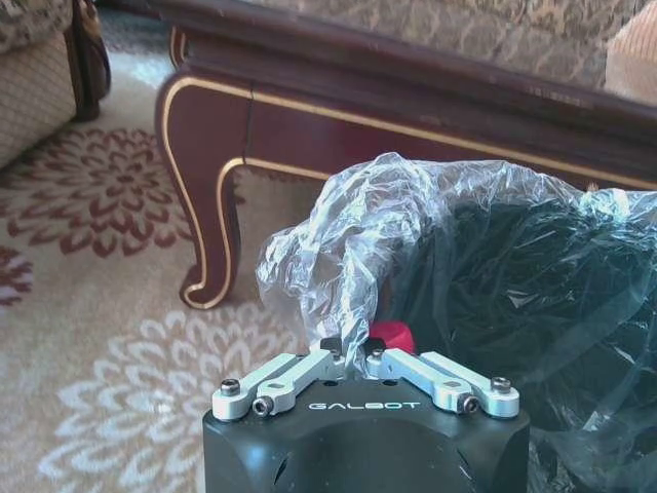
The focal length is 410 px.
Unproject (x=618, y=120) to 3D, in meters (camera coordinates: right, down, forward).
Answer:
(0.362, -0.166, 0.503)

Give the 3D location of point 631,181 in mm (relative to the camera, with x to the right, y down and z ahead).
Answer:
(435, -103, 577)

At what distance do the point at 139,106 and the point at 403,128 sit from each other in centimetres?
112.8

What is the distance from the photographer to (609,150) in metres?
0.544

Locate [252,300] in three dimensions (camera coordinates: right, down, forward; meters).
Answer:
(-0.151, 0.092, 0.781)

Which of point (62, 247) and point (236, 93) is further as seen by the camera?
point (62, 247)

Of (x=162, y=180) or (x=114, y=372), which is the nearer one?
(x=114, y=372)

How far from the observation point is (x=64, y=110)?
3.370 ft

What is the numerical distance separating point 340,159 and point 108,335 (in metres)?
0.468

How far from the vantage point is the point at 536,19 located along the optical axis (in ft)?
6.339

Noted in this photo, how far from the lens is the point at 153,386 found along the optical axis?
0.604m

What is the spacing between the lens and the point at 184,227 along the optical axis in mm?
904

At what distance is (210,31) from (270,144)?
151mm

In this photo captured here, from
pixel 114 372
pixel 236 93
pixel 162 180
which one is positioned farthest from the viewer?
pixel 162 180

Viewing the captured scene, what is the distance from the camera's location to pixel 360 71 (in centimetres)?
47.2

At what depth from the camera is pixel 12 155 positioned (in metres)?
0.873

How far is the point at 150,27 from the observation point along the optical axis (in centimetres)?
206.1

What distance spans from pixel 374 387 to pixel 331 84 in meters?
0.422

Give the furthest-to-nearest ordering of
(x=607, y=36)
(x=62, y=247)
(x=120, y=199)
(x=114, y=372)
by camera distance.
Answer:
(x=607, y=36), (x=120, y=199), (x=62, y=247), (x=114, y=372)

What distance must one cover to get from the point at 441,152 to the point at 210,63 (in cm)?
31.6

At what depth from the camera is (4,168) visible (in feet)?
2.994

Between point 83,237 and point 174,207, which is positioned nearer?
point 83,237

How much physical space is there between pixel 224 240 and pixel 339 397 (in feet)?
1.760
